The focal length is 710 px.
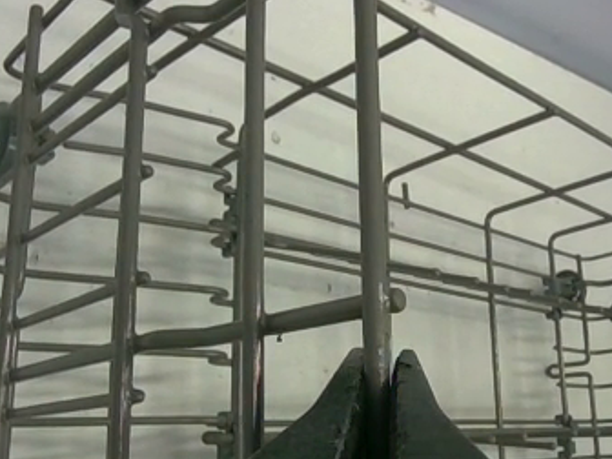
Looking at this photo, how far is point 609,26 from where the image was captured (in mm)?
655

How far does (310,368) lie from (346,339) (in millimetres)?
31

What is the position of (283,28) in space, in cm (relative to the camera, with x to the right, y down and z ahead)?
(-1.3, -12.4, 45.5)

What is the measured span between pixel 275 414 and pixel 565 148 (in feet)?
1.355

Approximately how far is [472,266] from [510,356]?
0.075m

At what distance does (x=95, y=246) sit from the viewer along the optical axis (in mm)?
346

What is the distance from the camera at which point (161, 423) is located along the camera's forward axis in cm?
33.4

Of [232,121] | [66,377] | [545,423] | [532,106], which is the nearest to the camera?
[66,377]

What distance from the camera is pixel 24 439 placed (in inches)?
11.93

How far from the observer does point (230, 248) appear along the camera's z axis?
384mm

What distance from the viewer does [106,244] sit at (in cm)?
34.9

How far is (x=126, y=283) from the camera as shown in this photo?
176 millimetres

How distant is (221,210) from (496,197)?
255mm

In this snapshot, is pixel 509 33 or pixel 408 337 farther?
pixel 509 33

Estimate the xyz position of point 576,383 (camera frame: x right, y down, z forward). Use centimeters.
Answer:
(22.6, 12.9, 56.3)

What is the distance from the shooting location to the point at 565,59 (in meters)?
0.711

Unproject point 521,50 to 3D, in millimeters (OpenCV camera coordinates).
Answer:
(199, -166, 647)

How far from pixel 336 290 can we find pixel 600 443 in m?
0.297

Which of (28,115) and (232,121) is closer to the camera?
(28,115)

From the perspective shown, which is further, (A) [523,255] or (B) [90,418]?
(A) [523,255]

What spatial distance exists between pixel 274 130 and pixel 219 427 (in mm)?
174

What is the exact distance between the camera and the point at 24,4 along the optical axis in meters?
0.354

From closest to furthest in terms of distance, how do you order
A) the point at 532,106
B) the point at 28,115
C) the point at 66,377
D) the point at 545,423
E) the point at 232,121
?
the point at 28,115 < the point at 66,377 < the point at 232,121 < the point at 545,423 < the point at 532,106
